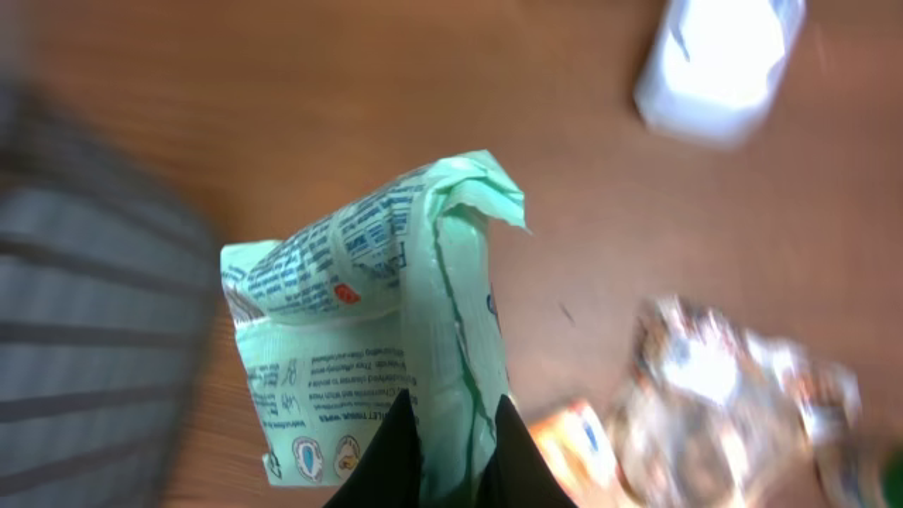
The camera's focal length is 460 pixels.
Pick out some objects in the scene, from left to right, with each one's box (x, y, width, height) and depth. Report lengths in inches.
- gray ribbed bin: [0, 85, 219, 423]; 16.5 in
- orange and white wrapper: [529, 401, 89, 106]; 13.7 in

